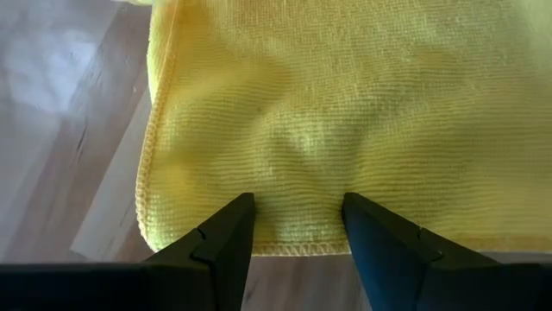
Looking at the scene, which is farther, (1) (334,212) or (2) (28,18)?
(2) (28,18)

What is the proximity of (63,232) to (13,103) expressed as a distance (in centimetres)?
8.3

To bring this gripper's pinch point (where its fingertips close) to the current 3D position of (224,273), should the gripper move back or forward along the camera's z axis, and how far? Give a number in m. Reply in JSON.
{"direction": "back", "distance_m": 0.044}

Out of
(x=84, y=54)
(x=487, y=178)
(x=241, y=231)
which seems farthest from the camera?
(x=84, y=54)

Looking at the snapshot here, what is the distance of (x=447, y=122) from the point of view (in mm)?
107

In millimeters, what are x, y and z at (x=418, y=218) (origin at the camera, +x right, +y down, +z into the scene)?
(51, 22, 100)

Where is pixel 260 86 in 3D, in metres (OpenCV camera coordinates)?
(-0.008, -0.030, 0.117)

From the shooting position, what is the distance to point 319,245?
0.10 m

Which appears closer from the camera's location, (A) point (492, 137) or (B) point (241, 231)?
(B) point (241, 231)

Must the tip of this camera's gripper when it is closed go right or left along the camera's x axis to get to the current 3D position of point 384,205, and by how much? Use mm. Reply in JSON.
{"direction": "right", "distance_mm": 29}

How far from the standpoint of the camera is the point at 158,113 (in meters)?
0.11

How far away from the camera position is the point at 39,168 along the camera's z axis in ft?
0.44

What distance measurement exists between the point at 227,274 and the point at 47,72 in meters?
0.16

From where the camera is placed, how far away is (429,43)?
0.391ft

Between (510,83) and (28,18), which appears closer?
(510,83)

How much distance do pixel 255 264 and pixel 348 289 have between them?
0.04 meters

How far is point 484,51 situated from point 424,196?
7.0 cm

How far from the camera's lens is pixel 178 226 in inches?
3.94

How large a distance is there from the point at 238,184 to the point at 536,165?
0.11 meters

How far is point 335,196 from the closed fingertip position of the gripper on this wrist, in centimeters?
1.3

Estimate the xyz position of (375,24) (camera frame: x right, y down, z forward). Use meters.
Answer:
(0.044, -0.060, 0.125)

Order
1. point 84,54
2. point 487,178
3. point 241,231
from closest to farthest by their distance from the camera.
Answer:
point 241,231
point 487,178
point 84,54

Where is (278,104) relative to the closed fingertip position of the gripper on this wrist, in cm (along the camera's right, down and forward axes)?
(-1.0, -4.1, 0.5)

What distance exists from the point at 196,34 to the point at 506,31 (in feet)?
0.45

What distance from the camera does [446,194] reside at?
0.10 m

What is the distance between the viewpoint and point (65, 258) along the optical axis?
0.387ft

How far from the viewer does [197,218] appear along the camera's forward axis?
0.333 feet
